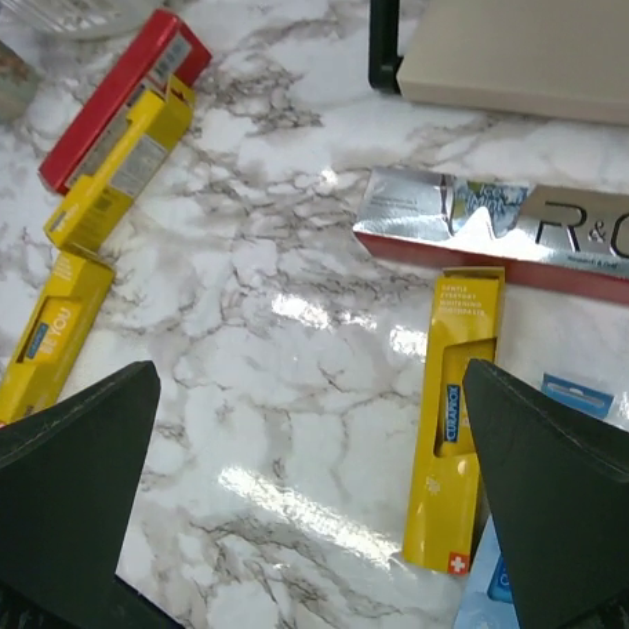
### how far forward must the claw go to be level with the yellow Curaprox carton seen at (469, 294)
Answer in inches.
The approach depth from the fingertips to the yellow Curaprox carton seen at (469, 294) is about 4.7in.

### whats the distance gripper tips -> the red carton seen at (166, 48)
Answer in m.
The gap between the jaw tips and the red carton seen at (166, 48) is about 0.422m.

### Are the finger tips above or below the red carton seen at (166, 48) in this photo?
In the photo, the finger tips are below the red carton seen at (166, 48).

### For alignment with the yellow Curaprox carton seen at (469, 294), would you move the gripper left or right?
To reach the yellow Curaprox carton seen at (469, 294), the hand has to go right.

